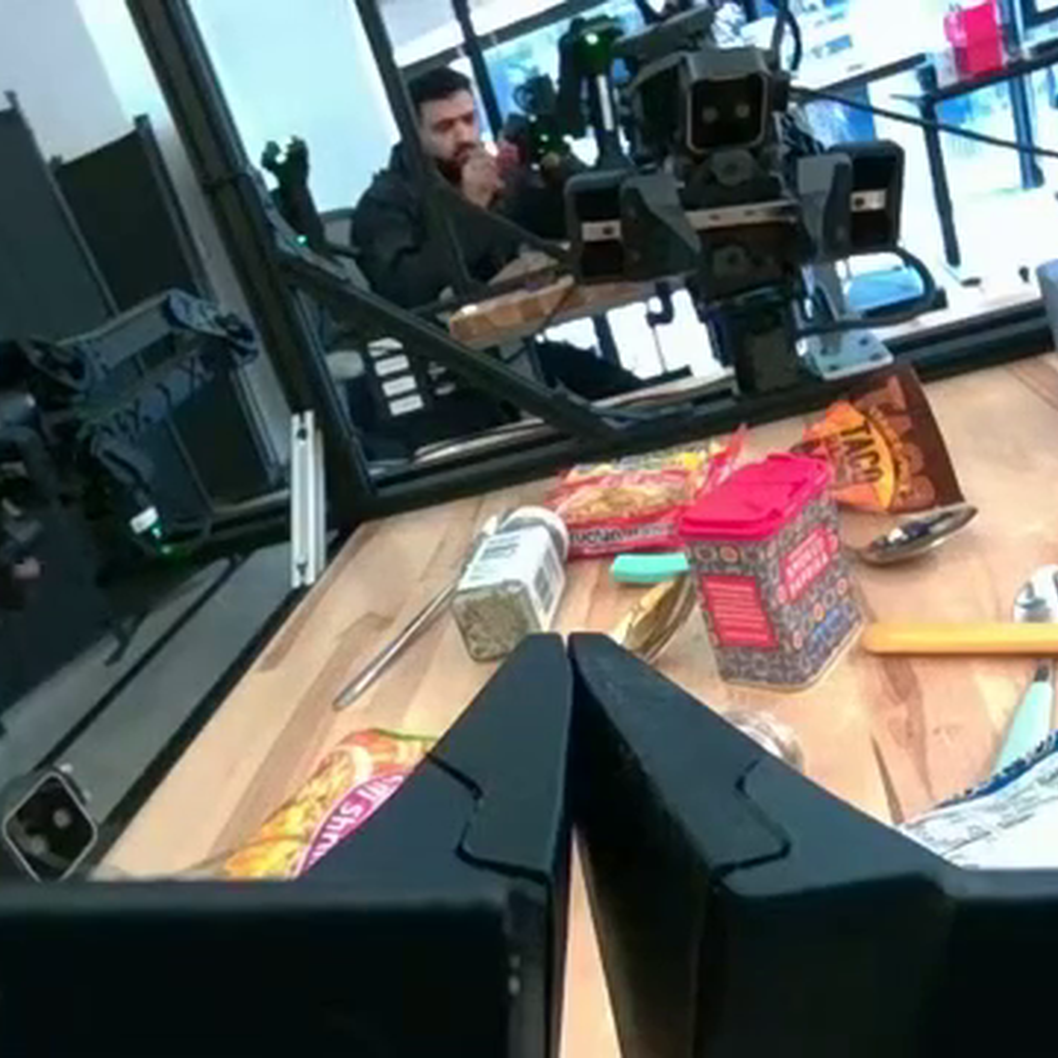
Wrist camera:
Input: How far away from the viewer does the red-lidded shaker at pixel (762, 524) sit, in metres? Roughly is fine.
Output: Roughly 0.39 m.
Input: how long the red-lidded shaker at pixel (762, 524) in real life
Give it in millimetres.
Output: Around 96 mm long.
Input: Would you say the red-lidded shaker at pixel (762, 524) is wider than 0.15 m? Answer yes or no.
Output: no
